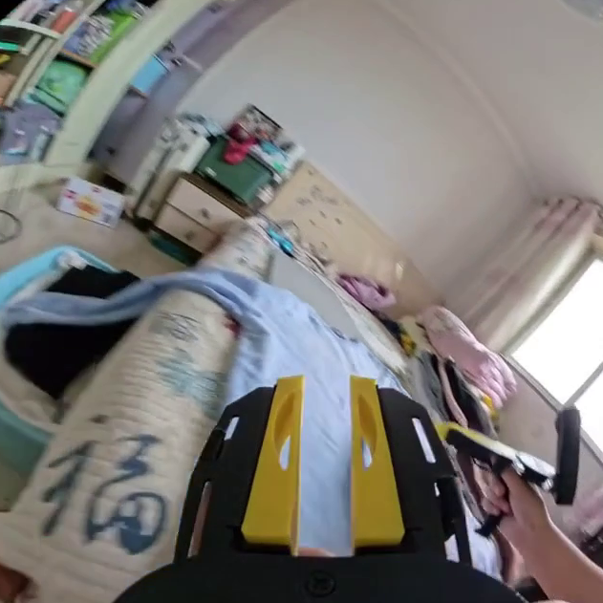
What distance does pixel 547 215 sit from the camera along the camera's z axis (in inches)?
82.34

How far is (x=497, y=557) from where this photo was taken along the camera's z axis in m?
0.291

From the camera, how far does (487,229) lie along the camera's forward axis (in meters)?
2.554

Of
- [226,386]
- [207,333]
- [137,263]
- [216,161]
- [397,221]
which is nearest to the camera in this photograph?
[226,386]

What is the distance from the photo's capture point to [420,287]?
2735 millimetres

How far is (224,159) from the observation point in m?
1.850

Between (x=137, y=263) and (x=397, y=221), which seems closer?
(x=137, y=263)

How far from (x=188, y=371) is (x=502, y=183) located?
11.037ft

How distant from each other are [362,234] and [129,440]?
252.0 cm

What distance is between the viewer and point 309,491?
22.0cm

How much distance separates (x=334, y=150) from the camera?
2.219m

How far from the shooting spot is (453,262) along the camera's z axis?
2.704 meters

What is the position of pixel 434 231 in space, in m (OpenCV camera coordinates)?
(1.327, -0.776, 2.563)

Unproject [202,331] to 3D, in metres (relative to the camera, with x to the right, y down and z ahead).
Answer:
(-0.147, 0.039, 0.385)

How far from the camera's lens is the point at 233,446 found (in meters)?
0.078

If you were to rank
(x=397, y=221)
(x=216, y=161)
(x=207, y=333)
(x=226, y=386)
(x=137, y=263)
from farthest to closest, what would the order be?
(x=397, y=221) > (x=216, y=161) > (x=137, y=263) > (x=207, y=333) > (x=226, y=386)

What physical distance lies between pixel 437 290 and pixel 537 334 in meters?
1.182

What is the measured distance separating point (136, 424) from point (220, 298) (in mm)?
328

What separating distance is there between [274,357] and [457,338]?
1671mm

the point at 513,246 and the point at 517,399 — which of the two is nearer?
the point at 517,399

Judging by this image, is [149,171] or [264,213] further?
[264,213]

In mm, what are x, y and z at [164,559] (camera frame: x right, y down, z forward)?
(-96, 155, 105)

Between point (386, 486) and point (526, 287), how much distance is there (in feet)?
9.003
